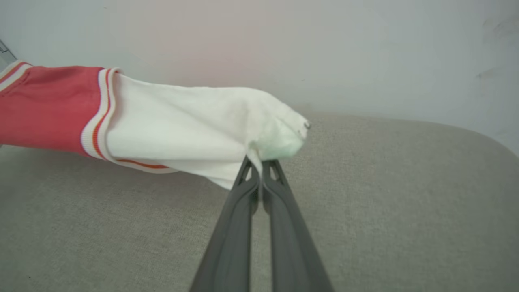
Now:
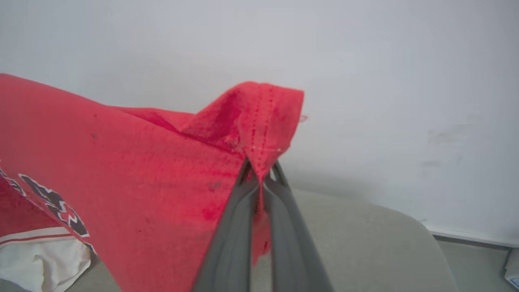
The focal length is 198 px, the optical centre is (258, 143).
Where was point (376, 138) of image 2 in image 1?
[432, 34]
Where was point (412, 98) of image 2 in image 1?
out of view
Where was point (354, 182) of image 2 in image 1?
[404, 107]
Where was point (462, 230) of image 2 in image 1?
out of view
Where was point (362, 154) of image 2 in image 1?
[414, 63]
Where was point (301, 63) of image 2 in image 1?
out of view
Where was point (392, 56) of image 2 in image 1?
out of view
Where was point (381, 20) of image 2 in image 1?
out of view
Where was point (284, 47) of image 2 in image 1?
out of view
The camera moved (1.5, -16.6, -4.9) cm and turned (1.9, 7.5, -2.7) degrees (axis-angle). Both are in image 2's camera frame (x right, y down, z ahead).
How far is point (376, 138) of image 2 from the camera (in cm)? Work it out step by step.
In image 1: (432, 34)
Lens distortion: too large to triangulate
Depth ≈ 45.3 cm
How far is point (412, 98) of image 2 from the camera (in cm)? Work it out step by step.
In image 1: out of view, so can't triangulate
Depth ≈ 37.9 cm
